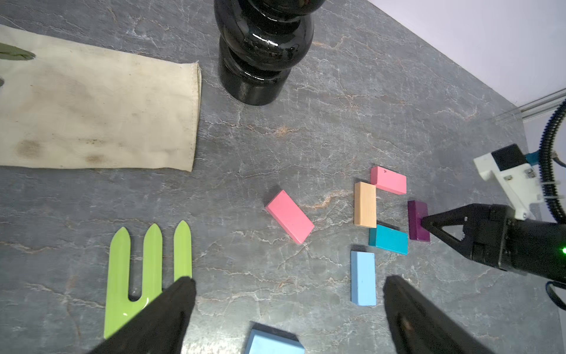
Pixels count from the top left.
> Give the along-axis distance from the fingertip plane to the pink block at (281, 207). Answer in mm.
Roughly 136 millimetres ahead of the tips.
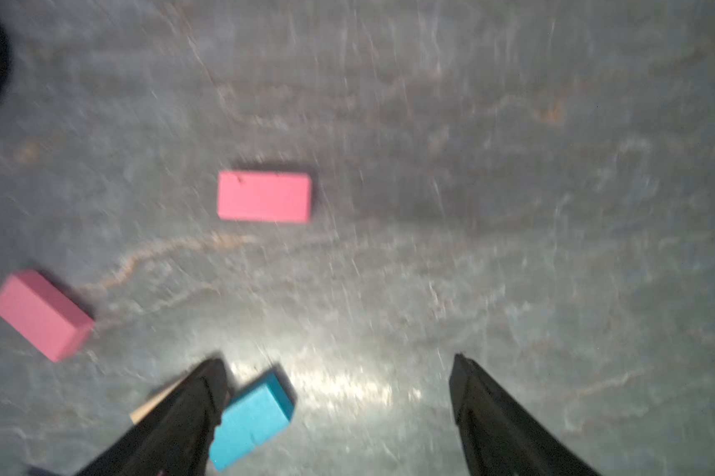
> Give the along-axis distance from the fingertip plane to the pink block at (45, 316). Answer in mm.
Roughly 82 millimetres ahead of the tips.
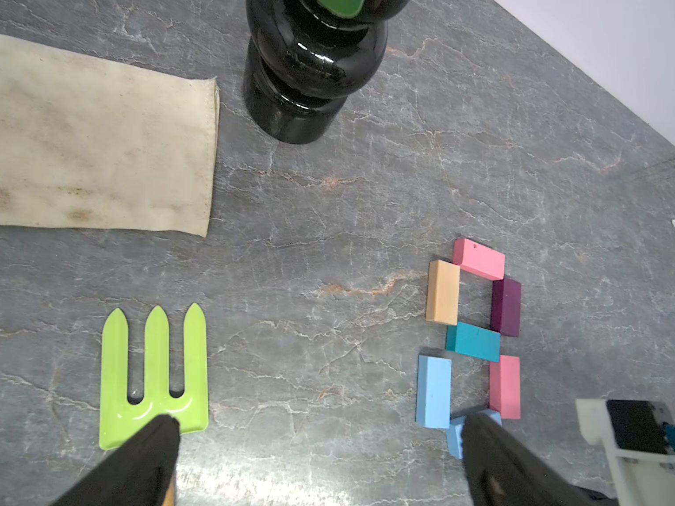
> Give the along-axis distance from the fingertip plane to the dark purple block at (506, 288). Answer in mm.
Roughly 226 millimetres ahead of the tips.
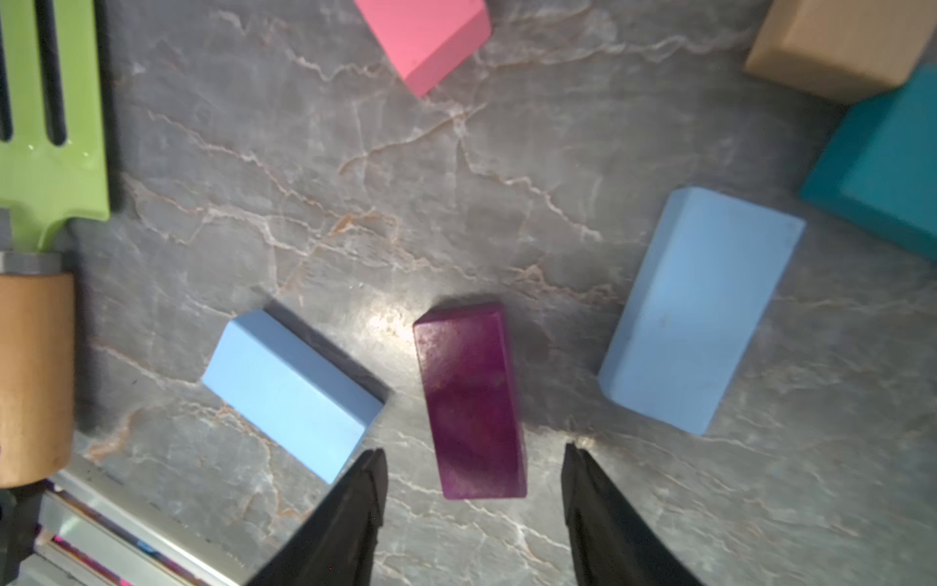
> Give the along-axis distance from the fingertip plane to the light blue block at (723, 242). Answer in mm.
Roughly 20 millimetres ahead of the tips.
